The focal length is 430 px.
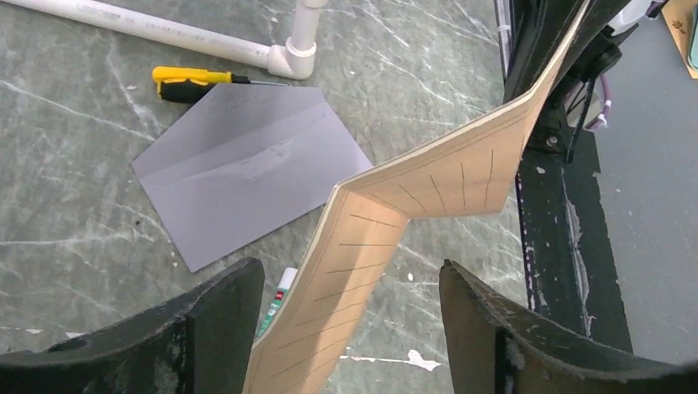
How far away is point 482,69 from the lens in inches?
23.70

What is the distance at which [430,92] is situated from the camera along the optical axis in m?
0.561

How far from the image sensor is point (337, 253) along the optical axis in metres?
0.151

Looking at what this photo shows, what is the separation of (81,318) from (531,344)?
400 millimetres

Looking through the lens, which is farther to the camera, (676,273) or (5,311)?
(676,273)

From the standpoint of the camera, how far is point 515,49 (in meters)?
0.179

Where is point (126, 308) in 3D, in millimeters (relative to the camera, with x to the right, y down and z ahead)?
(-194, 97, 380)

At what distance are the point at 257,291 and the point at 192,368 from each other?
0.175 ft

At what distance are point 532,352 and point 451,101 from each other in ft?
1.730

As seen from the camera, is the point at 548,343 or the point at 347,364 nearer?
the point at 548,343

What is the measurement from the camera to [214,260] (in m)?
0.411

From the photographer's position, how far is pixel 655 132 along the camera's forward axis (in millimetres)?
614

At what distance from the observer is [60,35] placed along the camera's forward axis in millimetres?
491

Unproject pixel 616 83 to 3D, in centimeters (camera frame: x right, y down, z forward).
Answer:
(40.5, -17.2, 64.3)

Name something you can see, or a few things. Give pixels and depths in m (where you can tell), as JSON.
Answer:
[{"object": "grey envelope", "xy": [245, 170], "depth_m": 0.455}, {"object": "glue stick", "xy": [278, 294]}, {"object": "letter", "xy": [425, 177], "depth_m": 0.150}]

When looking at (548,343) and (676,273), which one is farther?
(676,273)

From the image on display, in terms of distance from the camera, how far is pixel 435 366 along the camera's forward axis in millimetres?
407

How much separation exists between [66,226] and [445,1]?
56.9 cm
